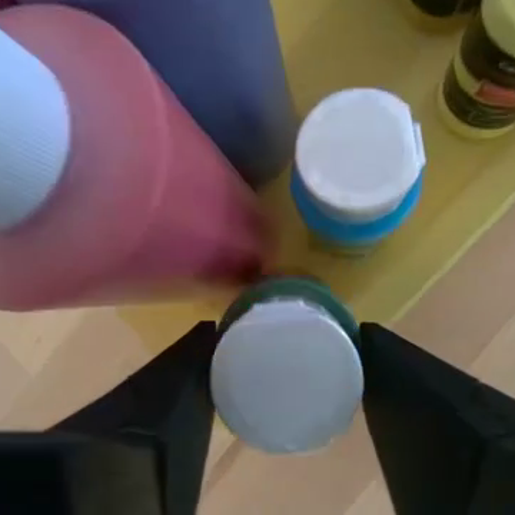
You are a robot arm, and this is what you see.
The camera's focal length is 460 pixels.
Next: the yellow tray or the tall pink squeeze bottle at <12, 99>, which is closer to the camera? Answer in a sentence.
In this photo, of the yellow tray and the tall pink squeeze bottle at <12, 99>, the one closer to the camera is the tall pink squeeze bottle.
Does the white cap at <361, 158> stretch wider than 40 mm?
No.
Estimate the distance from the camera to the white cap at <361, 158>. Answer in a sentence.
The z-distance from the camera to the white cap at <361, 158> is 98 mm.
